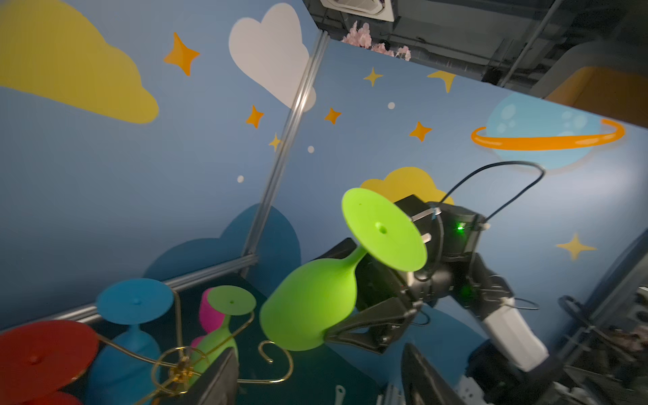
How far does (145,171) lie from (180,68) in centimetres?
22.1

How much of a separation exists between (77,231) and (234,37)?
0.516 meters

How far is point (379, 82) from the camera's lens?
2.433 feet

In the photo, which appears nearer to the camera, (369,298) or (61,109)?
(369,298)

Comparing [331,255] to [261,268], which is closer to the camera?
[331,255]

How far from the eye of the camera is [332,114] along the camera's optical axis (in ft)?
2.665

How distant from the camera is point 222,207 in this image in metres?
0.768

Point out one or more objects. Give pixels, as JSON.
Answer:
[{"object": "wine glass", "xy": [308, 308]}]

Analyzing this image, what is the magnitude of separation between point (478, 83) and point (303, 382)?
3.107ft

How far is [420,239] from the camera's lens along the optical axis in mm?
176

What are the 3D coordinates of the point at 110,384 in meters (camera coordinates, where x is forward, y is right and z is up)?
(0.282, -0.260, -0.184)

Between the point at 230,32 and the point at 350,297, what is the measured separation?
62.1cm

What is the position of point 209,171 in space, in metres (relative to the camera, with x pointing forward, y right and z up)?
(0.657, -0.316, 0.145)

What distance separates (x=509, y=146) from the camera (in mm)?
624

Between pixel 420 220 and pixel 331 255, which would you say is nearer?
pixel 420 220

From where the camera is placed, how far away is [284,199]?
0.929m

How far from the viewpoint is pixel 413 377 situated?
0.080 metres

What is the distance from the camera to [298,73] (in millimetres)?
779
